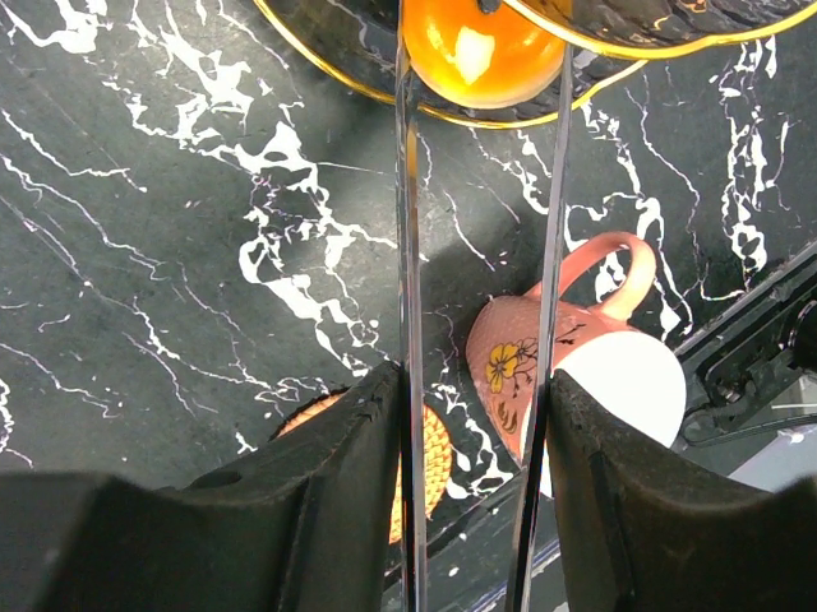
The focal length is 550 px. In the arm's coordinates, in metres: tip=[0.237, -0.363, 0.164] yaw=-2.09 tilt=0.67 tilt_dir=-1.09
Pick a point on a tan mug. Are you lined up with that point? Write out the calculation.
Tan mug: pixel (613, 357)
Spot straight below the gripper: (362, 260)
Gap right in the picture: about 0.080 m
Gap up in the picture: about -0.025 m
Picture right, in the arm's axes = (cos(yaw), sin(yaw)) = (cos(-2.09), sin(-2.09)) = (-0.496, -0.868)
Picture up, in the arm's axes = (-sin(yaw), cos(yaw)) = (0.868, -0.496)
Move = gap right * picture right + gap up * picture up = 0.080 * (-0.496, -0.868) + (-0.025) * (0.868, -0.496) = (-0.061, -0.057) m
New position = tip + move = (0.237, -0.363) + (-0.061, -0.057) = (0.176, -0.420) m
Distance to move = sqrt((-0.061)^2 + (-0.057)^2) = 0.083 m
Lined up (within 0.02 m)? 0.083 >= 0.02, so no
